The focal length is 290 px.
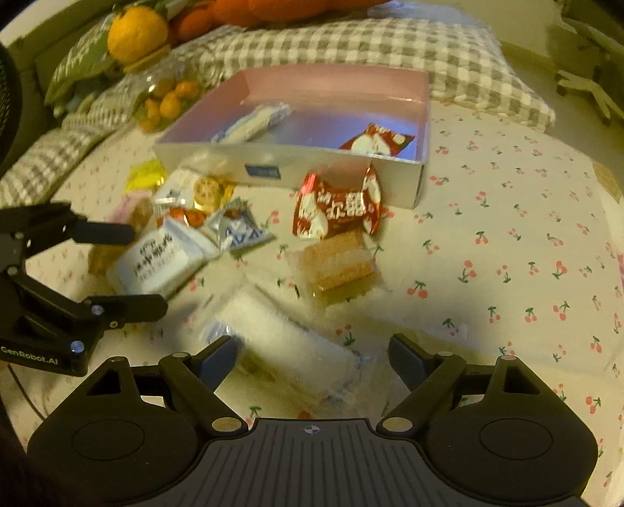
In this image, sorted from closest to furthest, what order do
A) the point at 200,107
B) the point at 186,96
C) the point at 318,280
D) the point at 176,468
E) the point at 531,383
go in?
1. the point at 176,468
2. the point at 531,383
3. the point at 318,280
4. the point at 200,107
5. the point at 186,96

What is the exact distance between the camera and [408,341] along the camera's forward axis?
0.111 m

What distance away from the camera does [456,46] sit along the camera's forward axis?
273mm

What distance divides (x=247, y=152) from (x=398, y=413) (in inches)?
8.45

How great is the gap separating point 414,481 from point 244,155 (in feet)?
0.774

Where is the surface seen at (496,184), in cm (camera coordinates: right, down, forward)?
(16.7, -7.7, 21.8)

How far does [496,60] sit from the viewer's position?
264 mm

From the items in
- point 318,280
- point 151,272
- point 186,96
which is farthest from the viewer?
point 186,96

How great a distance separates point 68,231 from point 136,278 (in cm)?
6.9

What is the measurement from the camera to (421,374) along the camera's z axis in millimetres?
92

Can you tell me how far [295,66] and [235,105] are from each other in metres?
0.097

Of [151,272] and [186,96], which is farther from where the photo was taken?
[186,96]

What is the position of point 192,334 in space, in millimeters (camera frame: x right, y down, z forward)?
(-83, 45, 185)

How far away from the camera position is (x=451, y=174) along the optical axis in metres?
0.230

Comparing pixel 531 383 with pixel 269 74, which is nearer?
pixel 531 383

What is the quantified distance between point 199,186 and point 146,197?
0.212ft

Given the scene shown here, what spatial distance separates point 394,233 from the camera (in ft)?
0.673

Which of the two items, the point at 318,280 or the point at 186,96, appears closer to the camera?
the point at 318,280

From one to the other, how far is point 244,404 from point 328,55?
427 millimetres

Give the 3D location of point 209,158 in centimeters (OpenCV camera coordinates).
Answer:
(-9.3, -9.9, 23.7)

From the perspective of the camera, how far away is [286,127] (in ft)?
0.991

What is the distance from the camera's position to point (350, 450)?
1.94 inches

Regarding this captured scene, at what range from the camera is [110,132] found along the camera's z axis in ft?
1.255
